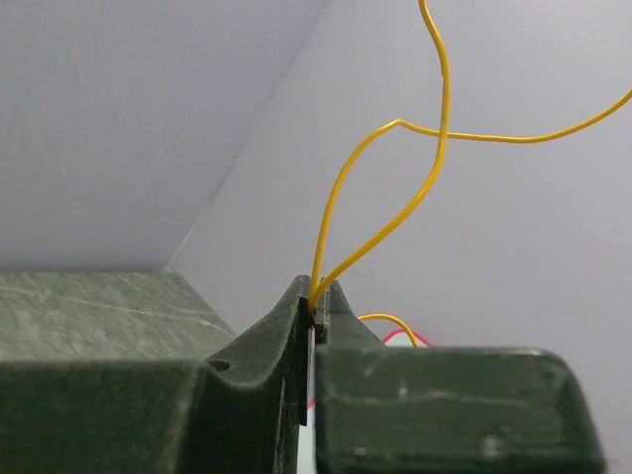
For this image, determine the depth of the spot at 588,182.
51.8 centimeters.
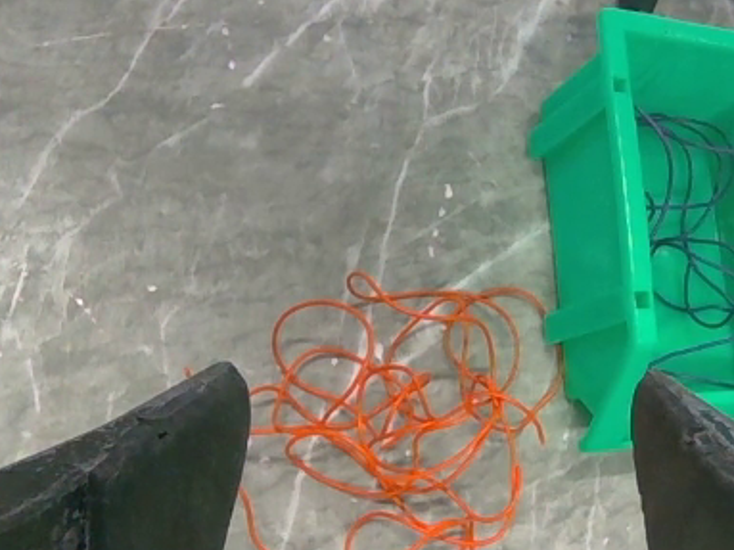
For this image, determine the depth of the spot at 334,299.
35.9 centimeters.
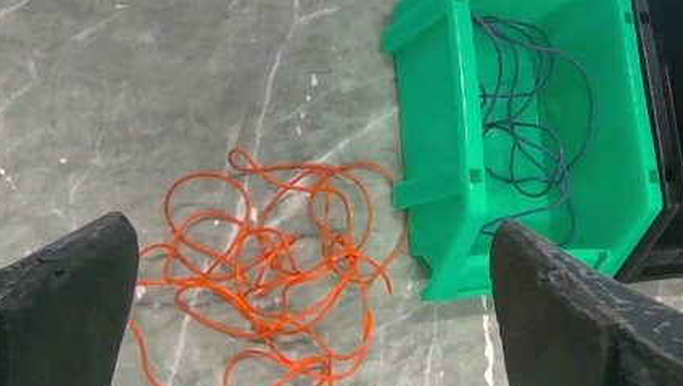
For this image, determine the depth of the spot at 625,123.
37.3 centimeters.
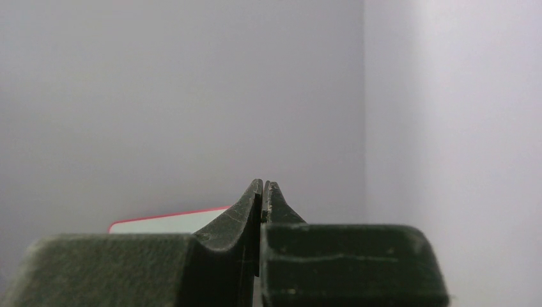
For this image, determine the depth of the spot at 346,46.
67.9 centimeters.
